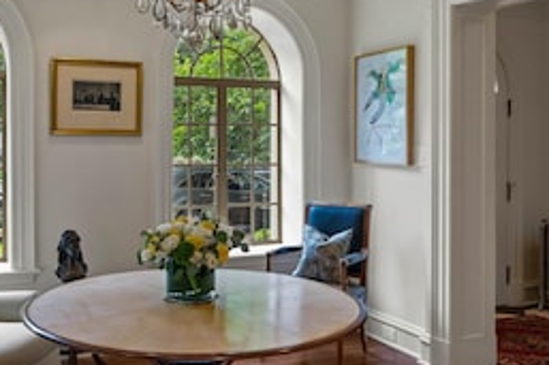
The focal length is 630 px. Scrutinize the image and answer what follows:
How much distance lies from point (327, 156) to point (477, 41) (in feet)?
4.61

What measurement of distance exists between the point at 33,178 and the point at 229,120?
1615 mm

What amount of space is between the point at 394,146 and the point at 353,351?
141 centimetres

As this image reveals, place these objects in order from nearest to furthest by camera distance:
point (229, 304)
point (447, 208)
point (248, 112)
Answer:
point (229, 304) < point (447, 208) < point (248, 112)

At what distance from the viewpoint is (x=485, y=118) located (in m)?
4.00

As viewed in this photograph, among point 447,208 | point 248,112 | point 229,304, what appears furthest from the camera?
point 248,112

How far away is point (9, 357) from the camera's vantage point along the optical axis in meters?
3.00

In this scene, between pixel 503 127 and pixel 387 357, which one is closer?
pixel 387 357

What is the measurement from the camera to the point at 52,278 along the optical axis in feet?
13.2

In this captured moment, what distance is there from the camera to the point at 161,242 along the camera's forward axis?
2.46 m

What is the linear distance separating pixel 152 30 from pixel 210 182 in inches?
49.1

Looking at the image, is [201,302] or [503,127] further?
[503,127]

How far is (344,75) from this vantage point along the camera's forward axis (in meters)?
4.95

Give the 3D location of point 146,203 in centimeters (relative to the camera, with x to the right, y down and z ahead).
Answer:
(-89, 14, 430)

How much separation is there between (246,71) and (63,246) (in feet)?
6.66

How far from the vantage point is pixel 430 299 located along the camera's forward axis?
4114 millimetres

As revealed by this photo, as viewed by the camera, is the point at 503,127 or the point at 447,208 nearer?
the point at 447,208

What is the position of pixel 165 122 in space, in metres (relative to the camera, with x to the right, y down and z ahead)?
(-0.77, -0.42, 4.33)

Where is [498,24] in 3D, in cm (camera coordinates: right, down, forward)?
(188, -136, 557)

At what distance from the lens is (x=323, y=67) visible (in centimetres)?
485

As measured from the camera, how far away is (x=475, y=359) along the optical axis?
4.06 meters

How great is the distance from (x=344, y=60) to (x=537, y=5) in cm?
207

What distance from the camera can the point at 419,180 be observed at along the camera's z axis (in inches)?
166
